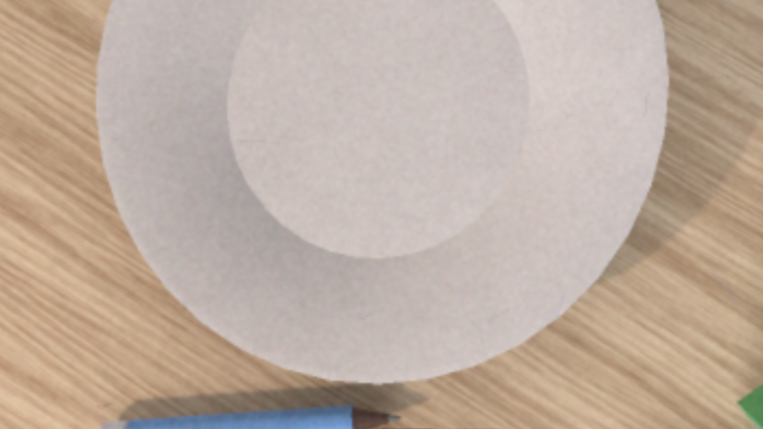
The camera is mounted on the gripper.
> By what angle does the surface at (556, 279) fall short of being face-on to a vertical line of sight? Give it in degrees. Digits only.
20
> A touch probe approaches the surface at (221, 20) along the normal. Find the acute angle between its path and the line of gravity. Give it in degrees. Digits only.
28
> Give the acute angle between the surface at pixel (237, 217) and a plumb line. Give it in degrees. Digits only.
62
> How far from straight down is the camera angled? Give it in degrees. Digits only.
7
